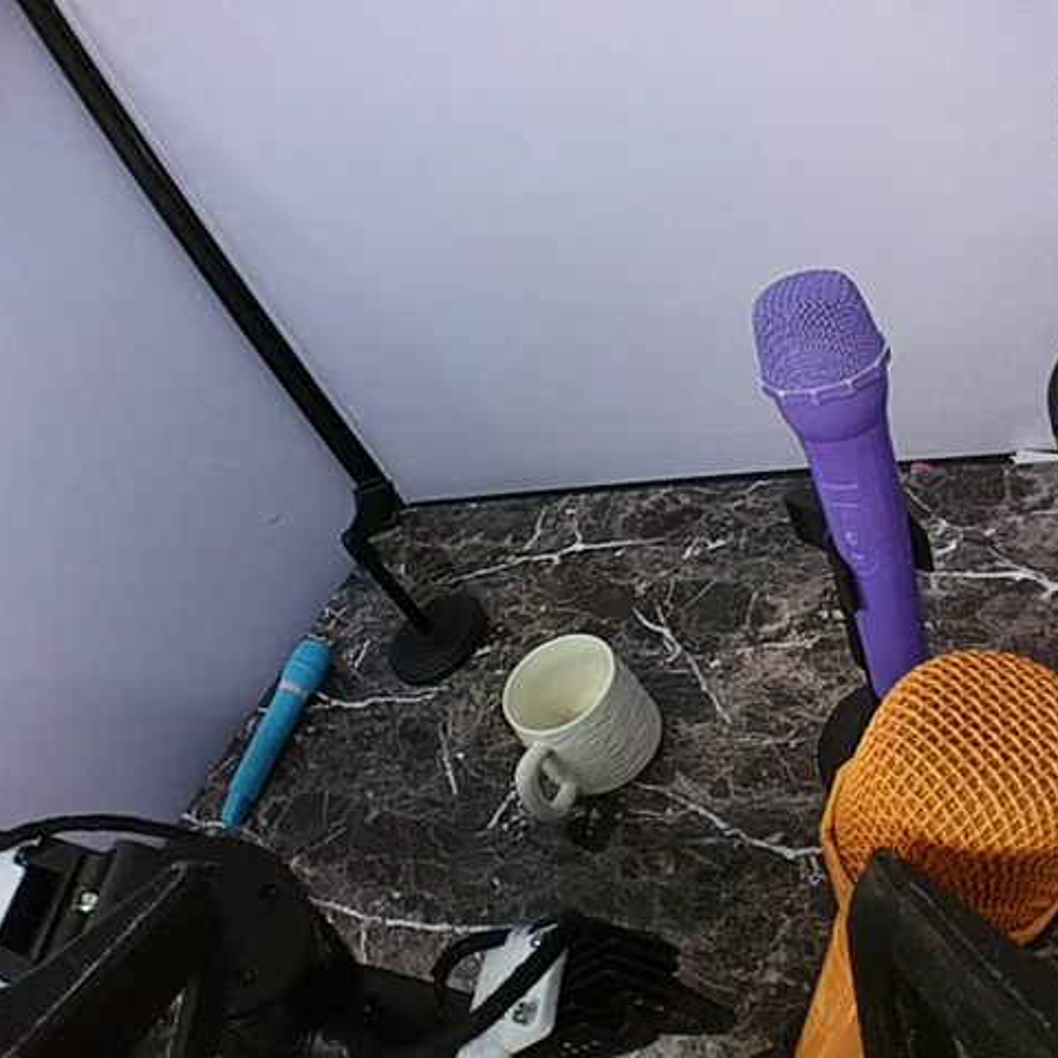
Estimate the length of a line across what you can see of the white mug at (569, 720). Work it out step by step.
Real span ~ 12.1 cm
Opposite edges: (531, 651), (608, 789)
Span in the image = sqrt((608 - 531)**2 + (789 - 651)**2) = 158 px
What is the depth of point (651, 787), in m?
0.531
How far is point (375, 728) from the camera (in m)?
0.731
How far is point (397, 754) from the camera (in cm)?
68.6
